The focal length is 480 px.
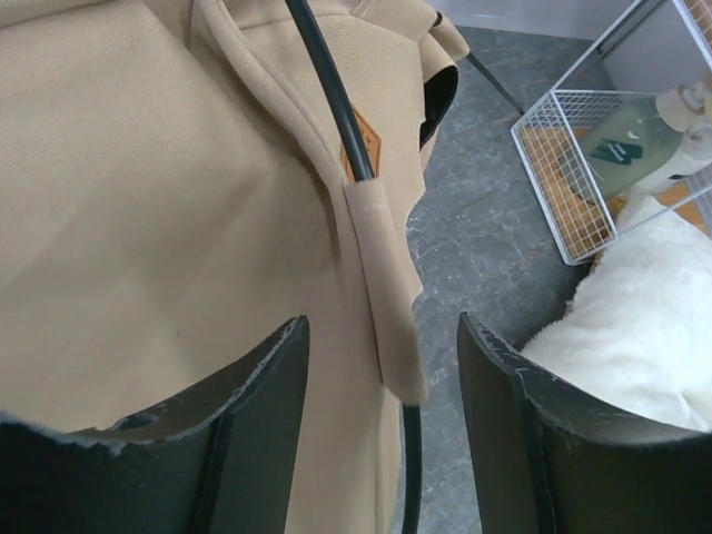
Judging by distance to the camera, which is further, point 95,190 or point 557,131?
point 557,131

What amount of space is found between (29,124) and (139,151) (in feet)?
0.096

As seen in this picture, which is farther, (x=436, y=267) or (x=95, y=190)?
(x=436, y=267)

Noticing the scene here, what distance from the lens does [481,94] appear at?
25.11 inches

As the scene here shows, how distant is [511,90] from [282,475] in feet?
2.196

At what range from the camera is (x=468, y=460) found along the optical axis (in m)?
0.446

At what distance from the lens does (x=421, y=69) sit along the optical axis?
0.270 meters

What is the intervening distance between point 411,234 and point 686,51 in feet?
1.792

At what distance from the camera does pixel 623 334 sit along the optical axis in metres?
0.431

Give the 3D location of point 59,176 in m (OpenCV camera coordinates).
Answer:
(-0.089, -0.028, 0.151)

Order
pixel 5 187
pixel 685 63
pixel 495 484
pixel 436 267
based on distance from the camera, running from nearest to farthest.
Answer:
1. pixel 495 484
2. pixel 5 187
3. pixel 436 267
4. pixel 685 63

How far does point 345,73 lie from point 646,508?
0.692 feet

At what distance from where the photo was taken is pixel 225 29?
0.518 ft

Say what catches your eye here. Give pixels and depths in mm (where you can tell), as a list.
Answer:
- fabric sleeve (388, 300)
- black pole (338, 100): 137 mm

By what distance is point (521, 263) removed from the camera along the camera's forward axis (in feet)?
1.816

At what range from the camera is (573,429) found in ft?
0.206

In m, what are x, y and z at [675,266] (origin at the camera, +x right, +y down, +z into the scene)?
(0.332, -0.001, 0.473)

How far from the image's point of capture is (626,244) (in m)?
0.509
